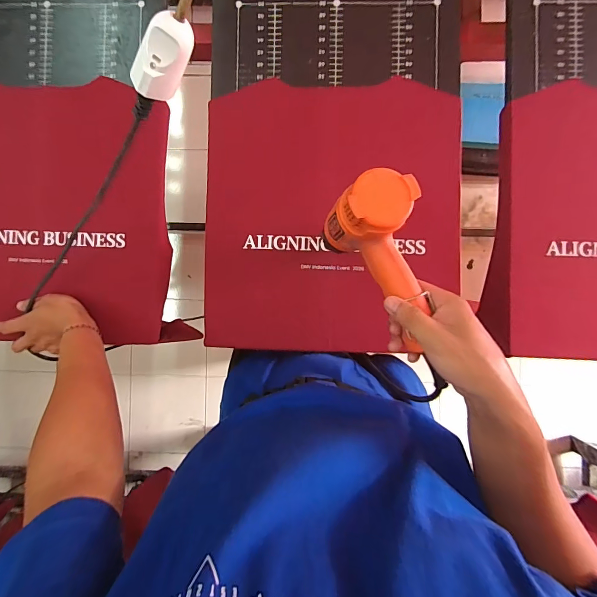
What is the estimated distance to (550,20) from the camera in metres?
0.566

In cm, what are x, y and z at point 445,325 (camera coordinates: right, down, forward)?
(13.0, 2.1, 34.6)

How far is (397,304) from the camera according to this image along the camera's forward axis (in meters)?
0.358

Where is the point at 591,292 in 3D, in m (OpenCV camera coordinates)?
(0.459, -0.019, 0.628)

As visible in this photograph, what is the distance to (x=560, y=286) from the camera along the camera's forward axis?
0.620 meters

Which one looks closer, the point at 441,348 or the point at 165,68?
the point at 165,68

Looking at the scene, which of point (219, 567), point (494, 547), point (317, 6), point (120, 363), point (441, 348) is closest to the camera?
point (219, 567)

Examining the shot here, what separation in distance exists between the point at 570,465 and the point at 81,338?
1.915m

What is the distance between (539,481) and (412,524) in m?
0.154

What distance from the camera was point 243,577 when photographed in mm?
235

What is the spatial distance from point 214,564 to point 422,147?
569 millimetres

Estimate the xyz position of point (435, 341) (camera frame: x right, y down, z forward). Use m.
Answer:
(0.120, 0.035, 0.344)

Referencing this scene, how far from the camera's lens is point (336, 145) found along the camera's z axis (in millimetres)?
554

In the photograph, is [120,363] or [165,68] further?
[120,363]

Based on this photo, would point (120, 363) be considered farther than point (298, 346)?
Yes

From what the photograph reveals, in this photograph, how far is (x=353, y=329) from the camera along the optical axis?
0.569 m

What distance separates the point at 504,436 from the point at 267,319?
34.1 centimetres

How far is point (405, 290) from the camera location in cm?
37.1

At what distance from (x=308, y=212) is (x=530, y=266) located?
0.359 metres

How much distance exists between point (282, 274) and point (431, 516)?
368mm

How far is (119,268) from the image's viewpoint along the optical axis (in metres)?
0.547

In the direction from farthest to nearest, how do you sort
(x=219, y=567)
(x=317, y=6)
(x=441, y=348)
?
(x=317, y=6)
(x=441, y=348)
(x=219, y=567)

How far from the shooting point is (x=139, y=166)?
1.623ft
